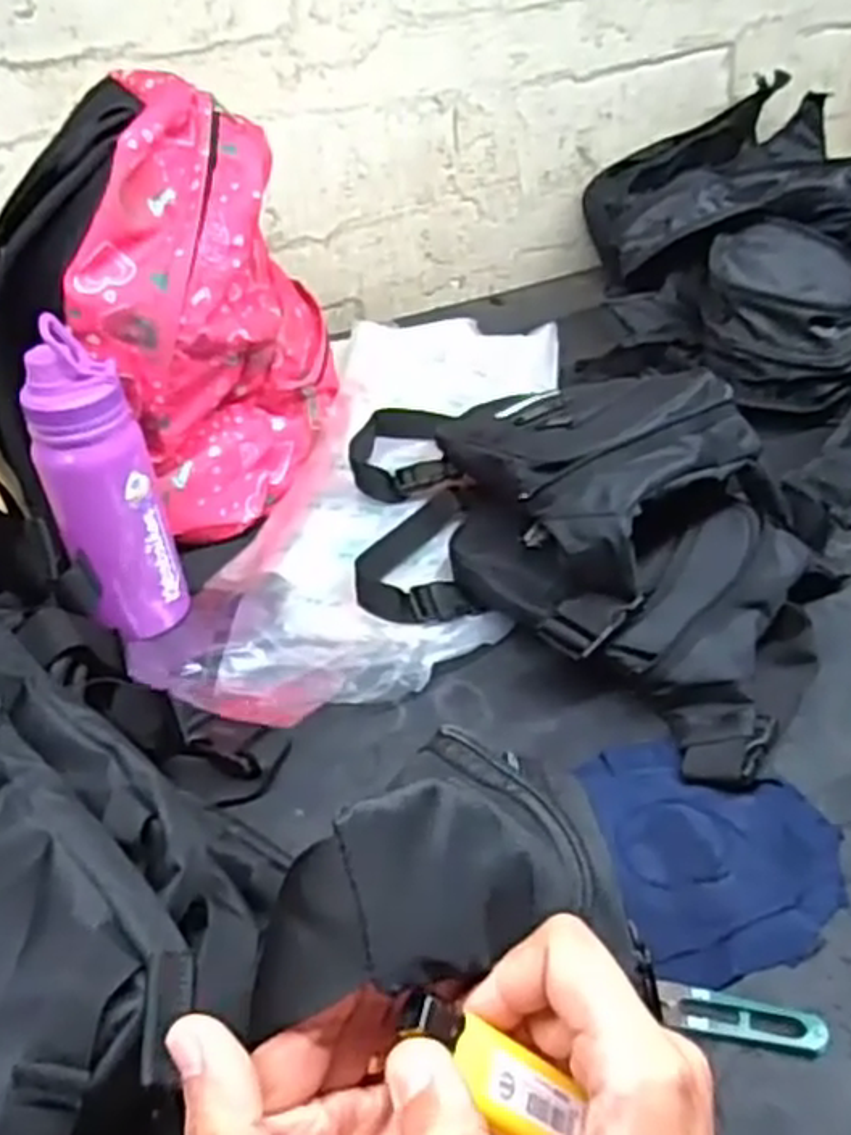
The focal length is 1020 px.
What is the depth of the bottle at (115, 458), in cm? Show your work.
Edge pixels: (41, 315), (159, 636)
Actual size ≈ 26.0 cm
Size in pixels = √((159 − 41)² + (636 − 315)²) = 342 px
Depth = focal length × actual size ÷ size in pixels = 1020 × 26.0 ÷ 342 = 77.5 cm
